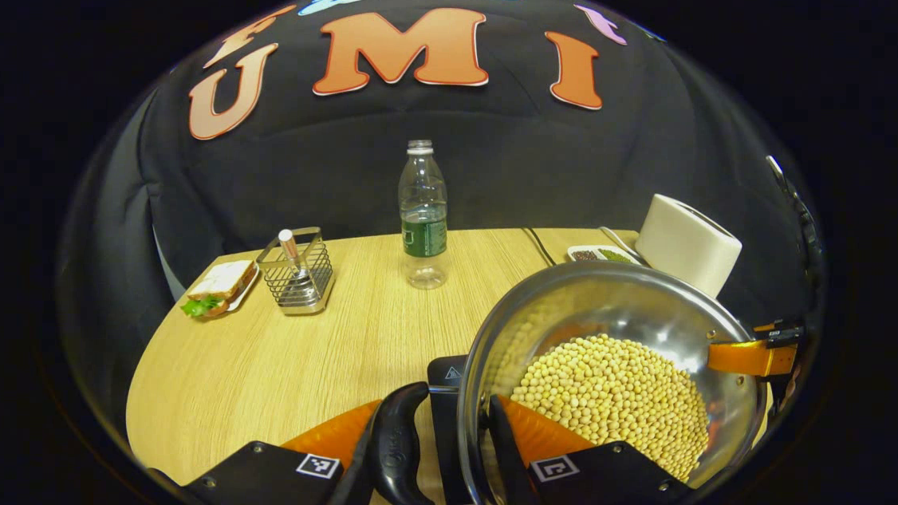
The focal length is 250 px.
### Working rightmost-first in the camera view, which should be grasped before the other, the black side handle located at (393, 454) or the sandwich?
the black side handle

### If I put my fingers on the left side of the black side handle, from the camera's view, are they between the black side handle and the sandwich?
yes

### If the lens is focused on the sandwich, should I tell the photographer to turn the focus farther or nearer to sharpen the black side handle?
nearer

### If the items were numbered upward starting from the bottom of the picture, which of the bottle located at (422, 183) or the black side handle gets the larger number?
the bottle

